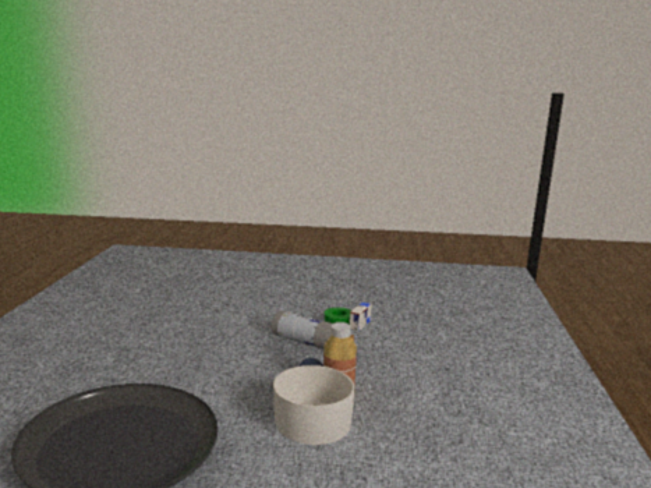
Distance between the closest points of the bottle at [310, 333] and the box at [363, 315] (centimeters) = 7.7
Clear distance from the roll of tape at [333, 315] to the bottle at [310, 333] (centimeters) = 6.9
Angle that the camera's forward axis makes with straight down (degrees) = 74
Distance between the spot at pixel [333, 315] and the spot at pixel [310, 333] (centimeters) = 13.2
